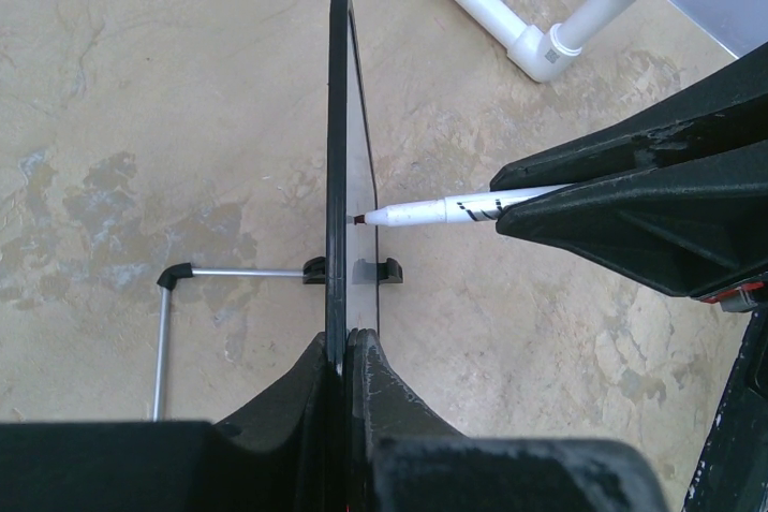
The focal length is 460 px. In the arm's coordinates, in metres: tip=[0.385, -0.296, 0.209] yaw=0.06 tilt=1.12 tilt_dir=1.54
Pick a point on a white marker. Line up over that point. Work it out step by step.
White marker: pixel (481, 206)
Where the gripper would land: (308, 366)
Error right in the picture ≈ 0.045 m
Error up in the picture ≈ 0.045 m
Picture right, in the arm's axes = (cos(yaw), sin(yaw)) = (cos(0.06), sin(0.06)) = (0.998, 0.060)
Picture up, in the arm's axes = (-sin(yaw), cos(yaw)) = (-0.060, 0.998)
Move = error right · picture right + error up · picture up = 0.045 · (0.998, 0.060) + 0.045 · (-0.060, 0.998) = (0.042, 0.048) m
Target = tip + move = (0.385, -0.296) + (0.042, 0.048) = (0.427, -0.248) m
Distance to move = √(0.042² + 0.048²) = 0.064 m
Already lined up (within 0.02 m)? 0.064 ≥ 0.02, so no
